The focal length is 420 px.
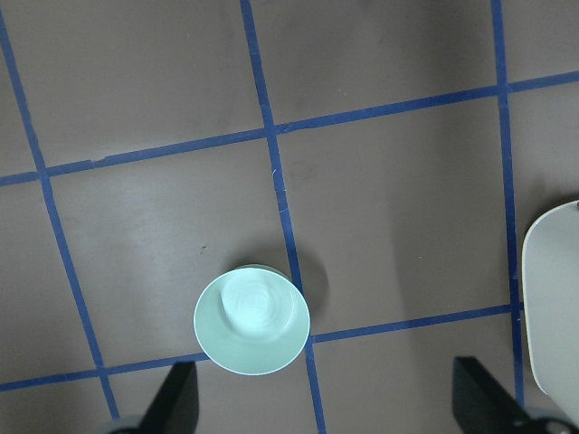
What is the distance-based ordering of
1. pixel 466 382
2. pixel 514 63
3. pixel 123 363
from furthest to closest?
pixel 123 363, pixel 514 63, pixel 466 382

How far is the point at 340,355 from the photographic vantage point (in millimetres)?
488

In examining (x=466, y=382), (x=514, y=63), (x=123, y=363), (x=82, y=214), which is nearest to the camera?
(x=466, y=382)

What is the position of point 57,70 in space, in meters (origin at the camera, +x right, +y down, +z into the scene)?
(-0.239, -0.145, 0.419)

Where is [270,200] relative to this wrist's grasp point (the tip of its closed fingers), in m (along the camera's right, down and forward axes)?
(-0.038, -0.075, 0.288)

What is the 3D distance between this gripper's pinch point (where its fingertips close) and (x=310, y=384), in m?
0.366

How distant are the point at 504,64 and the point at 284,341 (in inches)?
14.53

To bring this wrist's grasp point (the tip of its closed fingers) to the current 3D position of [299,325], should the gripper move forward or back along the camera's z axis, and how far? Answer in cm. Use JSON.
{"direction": "forward", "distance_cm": 29.7}

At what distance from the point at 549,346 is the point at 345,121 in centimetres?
34.8

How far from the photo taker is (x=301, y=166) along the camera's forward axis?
1.443 feet

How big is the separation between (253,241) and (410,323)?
0.202 metres

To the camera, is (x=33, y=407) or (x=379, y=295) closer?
(x=379, y=295)

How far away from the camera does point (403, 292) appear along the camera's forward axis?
0.470m

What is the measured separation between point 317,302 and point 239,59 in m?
0.273

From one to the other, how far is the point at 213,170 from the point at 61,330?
261 mm

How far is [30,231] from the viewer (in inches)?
17.94

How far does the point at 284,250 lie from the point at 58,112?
27.4 cm

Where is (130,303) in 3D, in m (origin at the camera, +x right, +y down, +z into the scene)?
(-0.186, 0.101, 0.474)

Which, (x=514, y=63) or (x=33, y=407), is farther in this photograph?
(x=33, y=407)

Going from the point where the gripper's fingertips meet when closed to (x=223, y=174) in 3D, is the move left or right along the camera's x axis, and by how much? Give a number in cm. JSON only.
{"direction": "left", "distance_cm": 8.6}

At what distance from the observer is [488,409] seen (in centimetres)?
11.7

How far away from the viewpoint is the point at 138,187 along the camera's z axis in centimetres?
44.5

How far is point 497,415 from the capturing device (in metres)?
0.113

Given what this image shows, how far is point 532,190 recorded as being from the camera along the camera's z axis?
17.49 inches

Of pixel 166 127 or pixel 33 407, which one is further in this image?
pixel 33 407

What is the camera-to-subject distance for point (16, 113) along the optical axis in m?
0.429

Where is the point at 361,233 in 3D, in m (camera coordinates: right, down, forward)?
(0.072, 0.021, 0.455)
